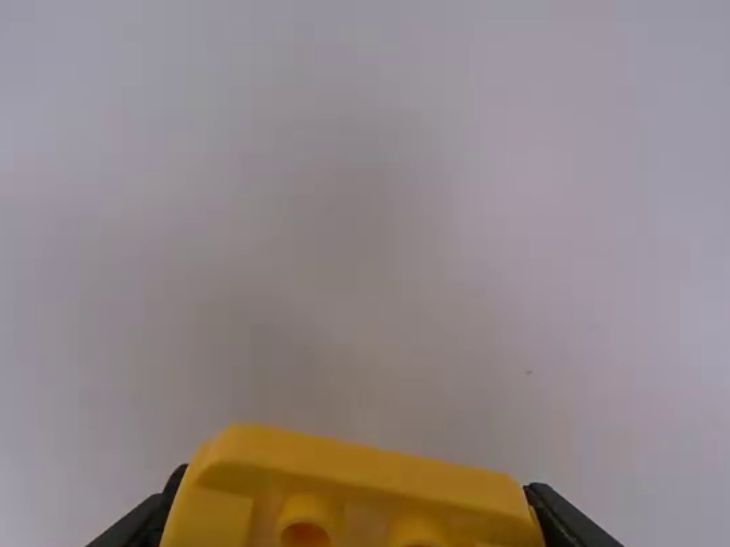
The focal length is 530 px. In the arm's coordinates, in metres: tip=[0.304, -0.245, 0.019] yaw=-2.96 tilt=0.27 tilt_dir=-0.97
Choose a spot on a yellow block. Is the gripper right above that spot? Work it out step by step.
Yellow block: at (356, 464)
Going straight down, the gripper lands at: (350, 518)
Offset right in the picture ≈ 0.003 m
Offset up in the picture ≈ 0.017 m
Picture right, in the arm's axes = (cos(yaw), sin(yaw)) = (cos(-2.96), sin(-2.96)) = (-0.984, -0.181)
Picture up, in the arm's axes = (-sin(yaw), cos(yaw)) = (0.181, -0.984)
Move = offset right × picture right + offset up × picture up = 0.003 × (-0.984, -0.181) + 0.017 × (0.181, -0.984) = (0.000, -0.017) m
Target = tip + move = (0.304, -0.245) + (0.000, -0.017) = (0.304, -0.262) m
Length of the move = √(0.000² + (-0.017)²) = 0.017 m
Lined up (within 0.02 m)? 0.017 < 0.02, so yes
